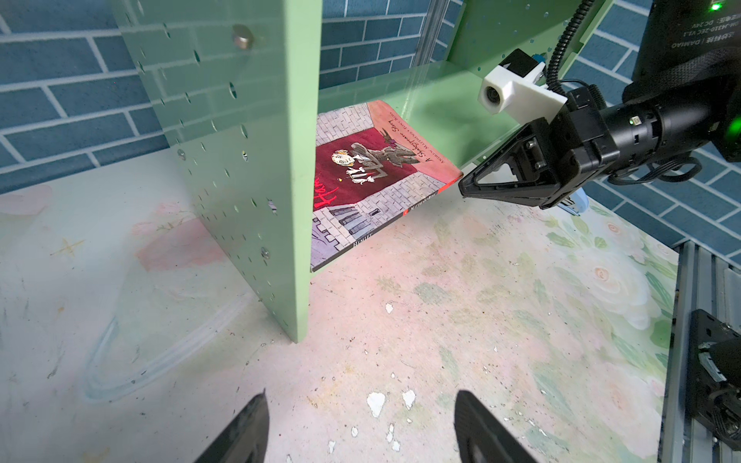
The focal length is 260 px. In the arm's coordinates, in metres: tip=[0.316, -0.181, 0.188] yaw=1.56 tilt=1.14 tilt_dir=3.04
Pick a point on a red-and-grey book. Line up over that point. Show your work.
Red-and-grey book: pixel (382, 171)
Spot straight below the gripper: (321, 446)
Gap right in the picture ~ 0.032 m
Gap up in the picture ~ 0.192 m
Picture right, in the arm's axes = (cos(yaw), sin(yaw)) = (cos(1.56), sin(1.56)) = (0.011, 1.000)
Picture up, in the arm's axes = (-sin(yaw), cos(yaw)) = (-1.000, 0.011)
Move = gap right * picture right + gap up * picture up = 0.032 * (0.011, 1.000) + 0.192 * (-1.000, 0.011) = (-0.192, 0.034) m
Target = tip + move = (0.316, -0.181) + (-0.192, 0.034) = (0.124, -0.147) m
Length of the move = sqrt((-0.192)**2 + 0.034**2) = 0.195 m
Lined up before the move (within 0.02 m)? 0.195 >= 0.02, so no
